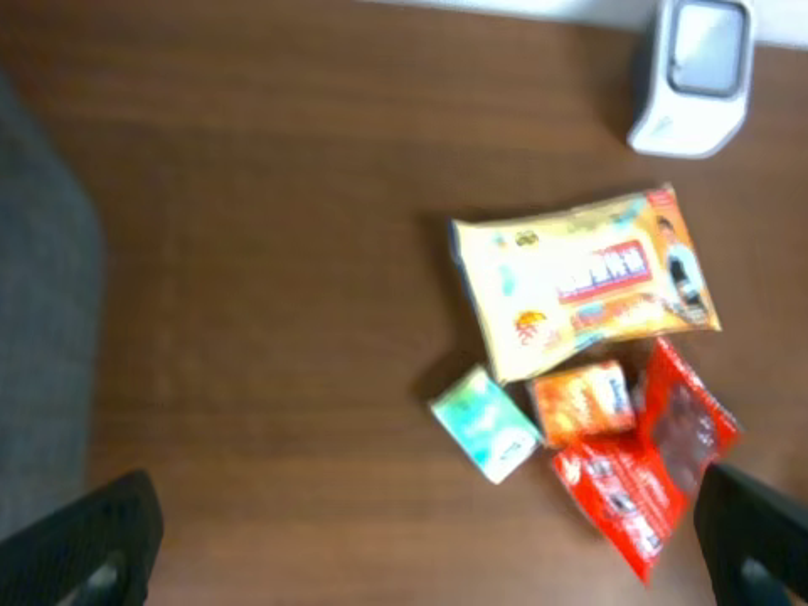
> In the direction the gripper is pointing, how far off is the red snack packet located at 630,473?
23.7 cm more.
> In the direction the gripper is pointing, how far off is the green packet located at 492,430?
26.3 cm more.
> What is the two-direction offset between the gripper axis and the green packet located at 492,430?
In the gripper frame, pointing the fingers straight at the green packet located at 492,430 calls for a shift of 4.6 cm to the right and 19.9 cm down.
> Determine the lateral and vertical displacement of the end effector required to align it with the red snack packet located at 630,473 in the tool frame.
You'd move 14.7 cm to the right and 21.9 cm down.
